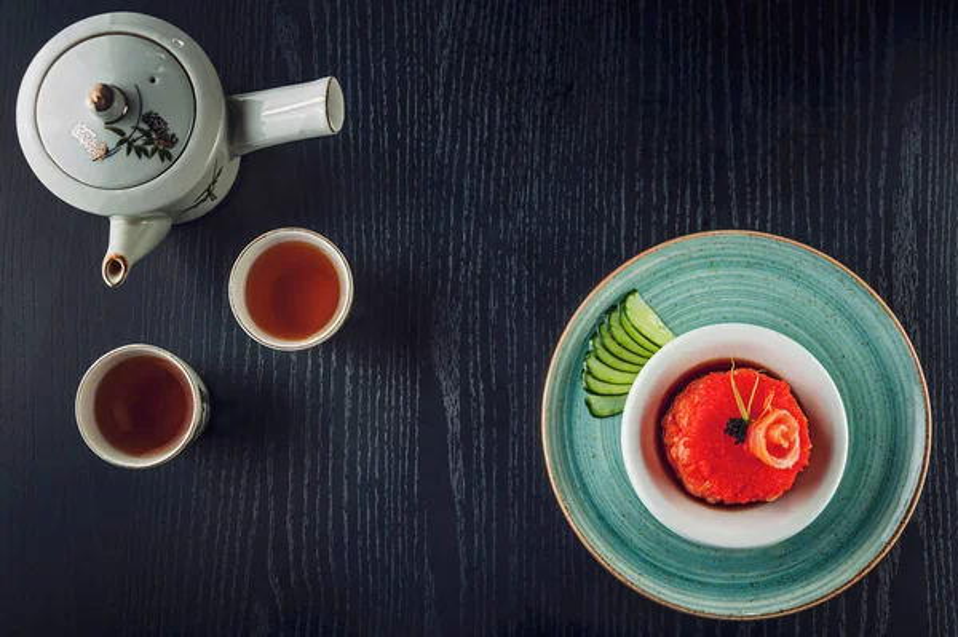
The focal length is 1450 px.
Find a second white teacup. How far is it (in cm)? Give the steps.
Location: (291, 289)
Opposite edges: (230, 307), (350, 272)
Size in the image = √((350 − 230)² + (307 − 272)²) = 125 px
Actual size ≈ 7.5 cm
Distance = focal length × actual size / size in the image = 1450 × 7.5 / 125 = 87.0 cm
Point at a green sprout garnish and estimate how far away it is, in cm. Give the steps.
Location: (744, 411)
Opposite edges: (733, 358), (738, 443)
Size in the image = √((738 − 733)² + (443 − 358)²) = 85 px
Actual size ≈ 4.6 cm
Distance = focal length × actual size / size in the image = 1450 × 4.6 / 85 = 78.5 cm
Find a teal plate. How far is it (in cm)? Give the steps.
Location: (850, 363)
Opposite edges: (655, 599), (834, 261)
Size in the image = √((834 − 655)² + (599 − 261)²) = 382 px
Actual size ≈ 22.1 cm
Distance = focal length × actual size / size in the image = 1450 × 22.1 / 382 = 83.9 cm
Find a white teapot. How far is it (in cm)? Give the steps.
Location: (150, 128)
Opposite edges: (16, 125), (339, 128)
Size in the image = √((339 − 16)² + (128 − 125)²) = 323 px
Actual size ≈ 17.3 cm
Distance = focal length × actual size / size in the image = 1450 × 17.3 / 323 = 77.7 cm
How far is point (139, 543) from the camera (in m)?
0.887
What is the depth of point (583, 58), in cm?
88.6
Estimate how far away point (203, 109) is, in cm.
78.2
